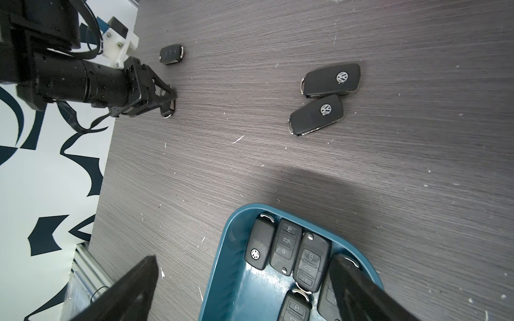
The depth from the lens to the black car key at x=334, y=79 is 8.8 inches.
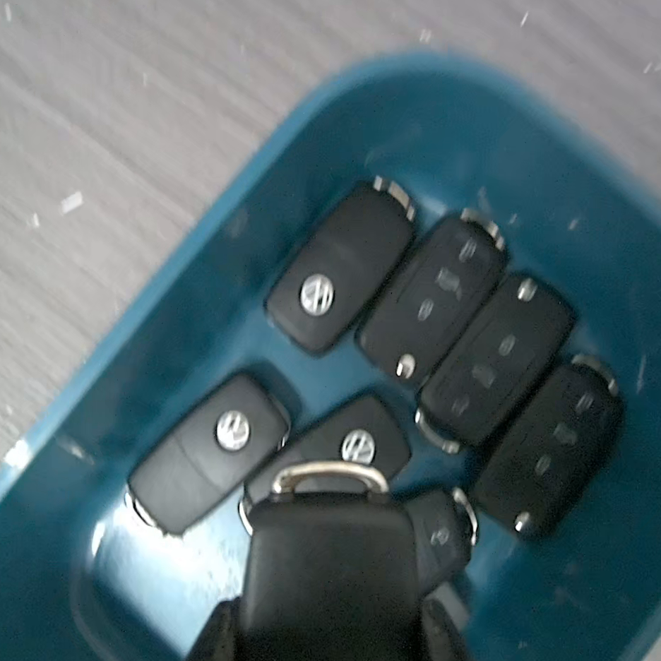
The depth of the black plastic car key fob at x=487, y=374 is 6.6 inches.
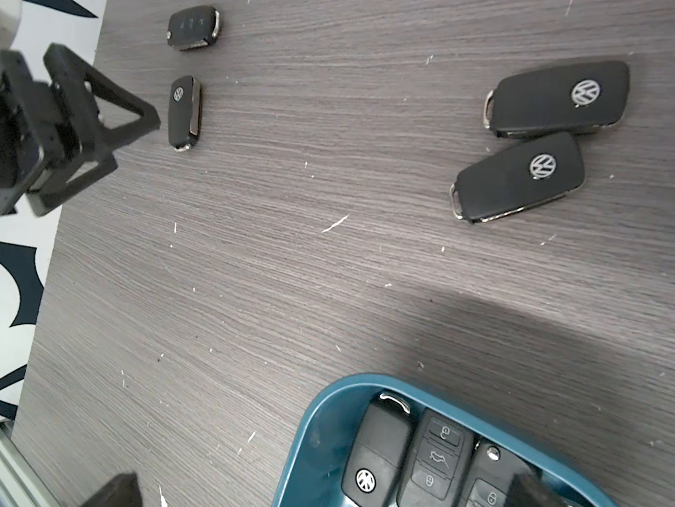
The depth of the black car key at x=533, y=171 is 8.2 inches.
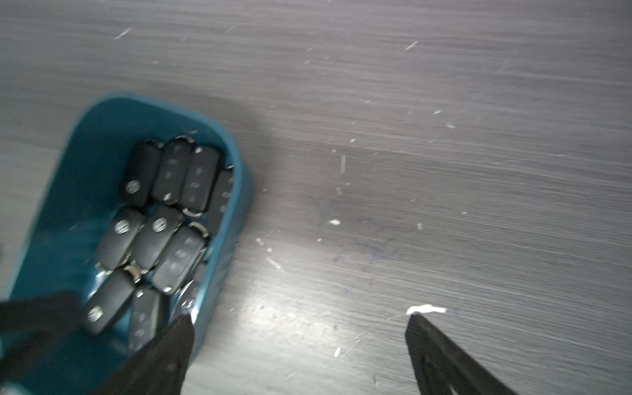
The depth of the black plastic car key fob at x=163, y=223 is 8.7 inches.
